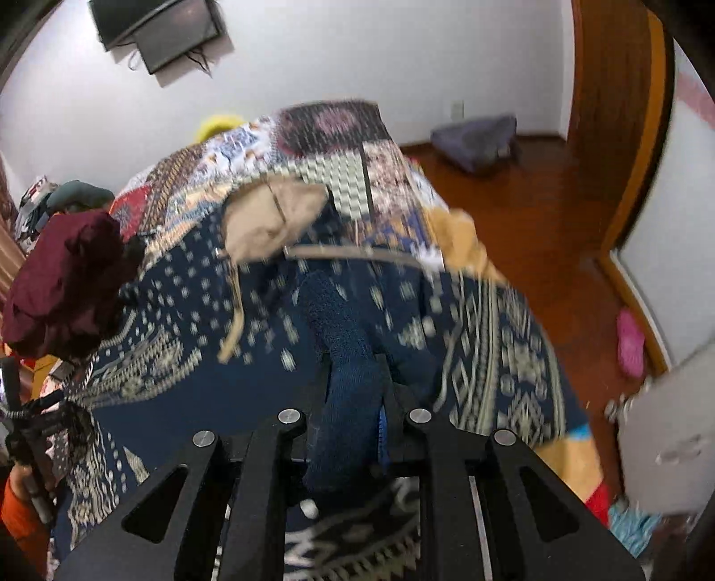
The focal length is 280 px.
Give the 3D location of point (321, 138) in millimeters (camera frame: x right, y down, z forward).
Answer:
(-59, -337, 524)

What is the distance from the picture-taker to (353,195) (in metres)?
0.425

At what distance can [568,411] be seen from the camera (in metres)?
0.146

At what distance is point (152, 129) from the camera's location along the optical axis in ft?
3.199

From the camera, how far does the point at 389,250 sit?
232 mm

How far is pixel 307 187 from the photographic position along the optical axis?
37.8 centimetres

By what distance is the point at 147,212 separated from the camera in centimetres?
50.5

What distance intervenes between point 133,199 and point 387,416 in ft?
2.519

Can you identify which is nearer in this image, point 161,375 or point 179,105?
point 161,375

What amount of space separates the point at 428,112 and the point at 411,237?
4.427ft

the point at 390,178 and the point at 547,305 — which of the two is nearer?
the point at 390,178

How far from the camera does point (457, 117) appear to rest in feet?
4.002

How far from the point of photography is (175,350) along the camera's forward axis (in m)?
0.262

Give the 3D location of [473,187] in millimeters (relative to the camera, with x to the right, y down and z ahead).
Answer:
(581, -507, 1127)

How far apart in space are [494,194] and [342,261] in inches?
45.58

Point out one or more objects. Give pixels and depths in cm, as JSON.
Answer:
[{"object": "patchwork bed", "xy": [339, 148], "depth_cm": 51.1}]

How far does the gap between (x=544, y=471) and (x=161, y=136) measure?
66.28 inches

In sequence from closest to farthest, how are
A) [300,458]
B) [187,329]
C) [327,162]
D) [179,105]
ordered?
[300,458], [187,329], [327,162], [179,105]
